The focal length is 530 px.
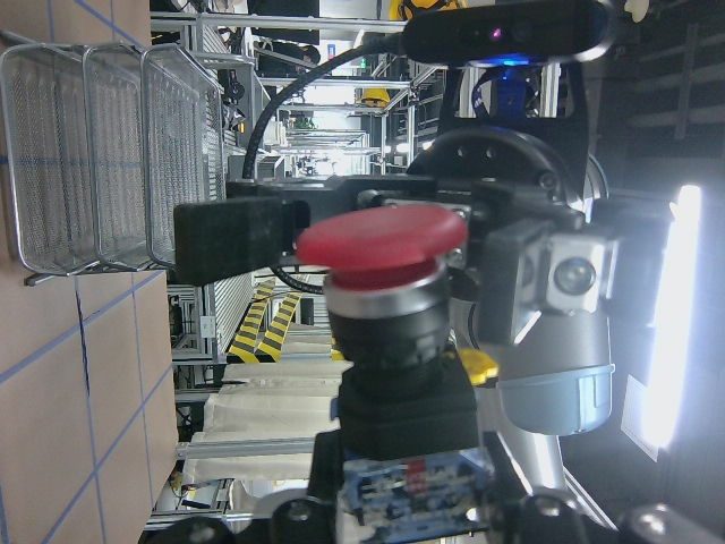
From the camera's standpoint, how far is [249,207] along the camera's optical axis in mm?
151

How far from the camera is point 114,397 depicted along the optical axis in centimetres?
92.7

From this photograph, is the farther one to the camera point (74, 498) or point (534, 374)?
point (74, 498)

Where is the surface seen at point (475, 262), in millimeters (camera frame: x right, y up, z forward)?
(35, 4, 167)

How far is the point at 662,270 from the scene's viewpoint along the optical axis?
0.473 ft

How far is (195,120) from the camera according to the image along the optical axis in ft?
2.731

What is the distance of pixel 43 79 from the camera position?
2.107 ft

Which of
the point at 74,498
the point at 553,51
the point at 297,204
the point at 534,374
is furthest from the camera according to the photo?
the point at 74,498

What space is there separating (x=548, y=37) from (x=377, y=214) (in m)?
0.134

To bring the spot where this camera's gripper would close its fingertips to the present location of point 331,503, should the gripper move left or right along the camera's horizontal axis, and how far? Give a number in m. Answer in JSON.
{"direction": "left", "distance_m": 0.020}

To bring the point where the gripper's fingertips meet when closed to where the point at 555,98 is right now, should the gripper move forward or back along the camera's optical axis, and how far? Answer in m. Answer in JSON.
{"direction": "forward", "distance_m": 0.066}

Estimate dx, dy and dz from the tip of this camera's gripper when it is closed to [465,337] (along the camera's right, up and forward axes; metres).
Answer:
(0.043, 0.022, 0.133)

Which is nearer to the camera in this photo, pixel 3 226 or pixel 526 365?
pixel 526 365

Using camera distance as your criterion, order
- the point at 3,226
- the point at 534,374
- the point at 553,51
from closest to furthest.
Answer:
the point at 553,51 < the point at 534,374 < the point at 3,226

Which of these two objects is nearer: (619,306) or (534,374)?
(619,306)

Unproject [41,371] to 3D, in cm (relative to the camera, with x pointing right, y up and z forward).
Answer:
(-41.7, -12.5, 67.4)

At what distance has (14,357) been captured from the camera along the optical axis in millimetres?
613

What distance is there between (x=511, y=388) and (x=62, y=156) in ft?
2.143

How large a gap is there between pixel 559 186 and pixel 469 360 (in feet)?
0.289

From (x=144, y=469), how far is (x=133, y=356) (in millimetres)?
250

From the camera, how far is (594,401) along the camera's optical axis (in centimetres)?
32.6

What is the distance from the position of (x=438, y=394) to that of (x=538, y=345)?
0.220 m

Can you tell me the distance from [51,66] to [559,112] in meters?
0.658

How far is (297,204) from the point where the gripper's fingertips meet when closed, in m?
0.089

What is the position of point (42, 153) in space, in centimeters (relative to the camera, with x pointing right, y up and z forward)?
(-39.9, 14.9, 64.8)

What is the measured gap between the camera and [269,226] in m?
0.158

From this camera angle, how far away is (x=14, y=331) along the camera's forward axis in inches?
24.13
